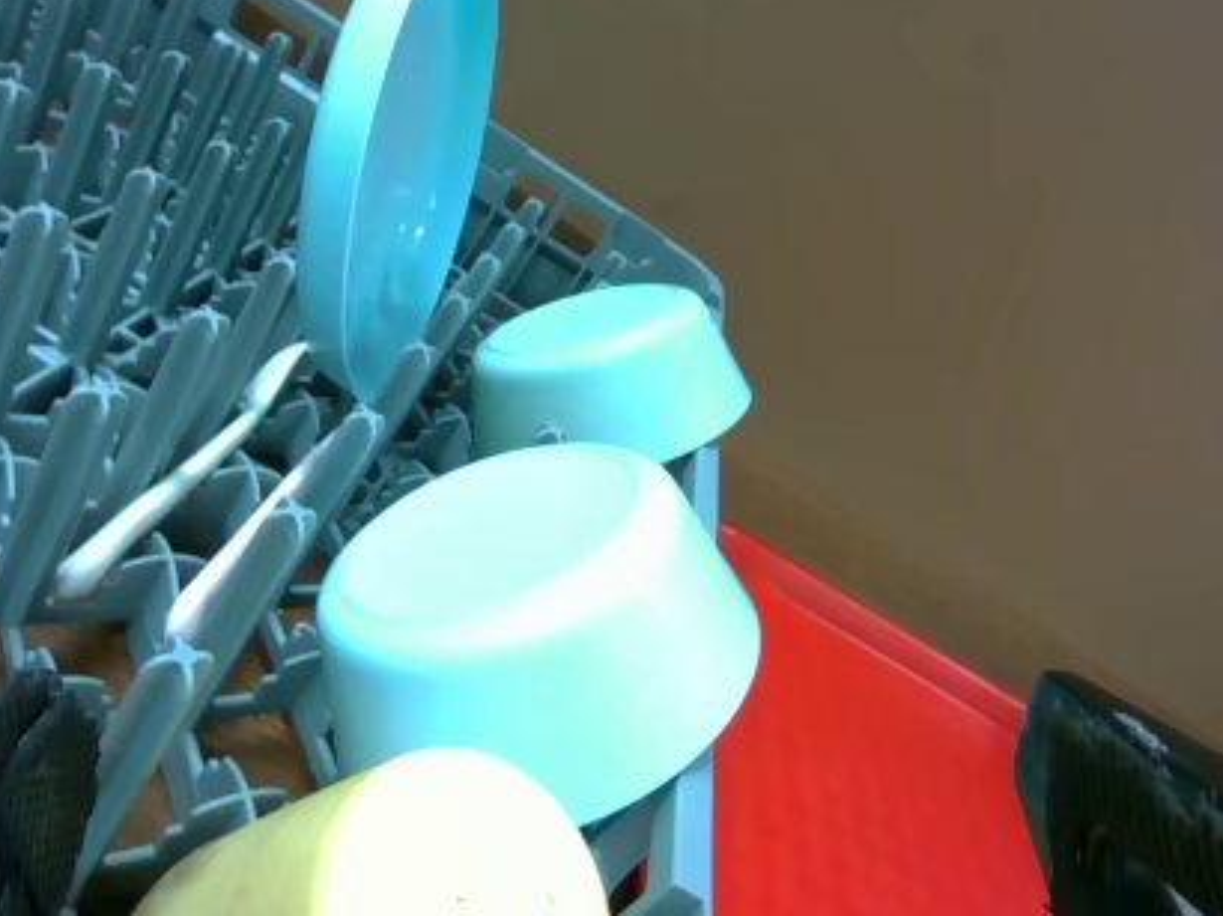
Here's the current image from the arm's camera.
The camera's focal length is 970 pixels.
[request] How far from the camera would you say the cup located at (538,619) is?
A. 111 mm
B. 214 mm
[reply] B
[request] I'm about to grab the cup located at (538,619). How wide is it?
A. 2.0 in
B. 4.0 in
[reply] B
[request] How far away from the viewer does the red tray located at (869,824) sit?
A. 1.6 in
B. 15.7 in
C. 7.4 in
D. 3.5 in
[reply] B
